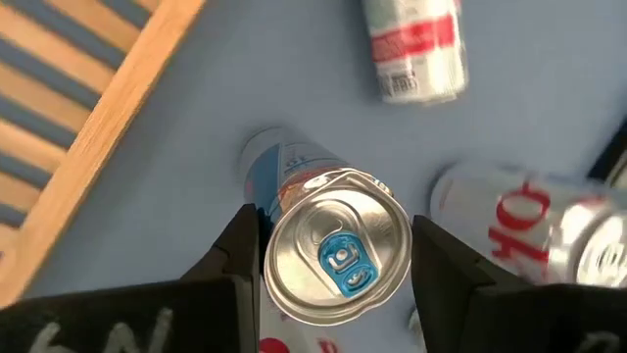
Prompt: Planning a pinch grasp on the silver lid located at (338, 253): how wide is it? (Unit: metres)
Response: About 0.049 metres.

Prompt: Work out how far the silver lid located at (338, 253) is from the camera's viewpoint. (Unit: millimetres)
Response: Somewhere near 102 millimetres.

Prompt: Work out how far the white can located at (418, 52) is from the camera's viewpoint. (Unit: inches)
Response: I'd say 7.2 inches.

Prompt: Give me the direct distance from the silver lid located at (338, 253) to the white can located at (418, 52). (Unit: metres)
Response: Best guess: 0.136 metres.

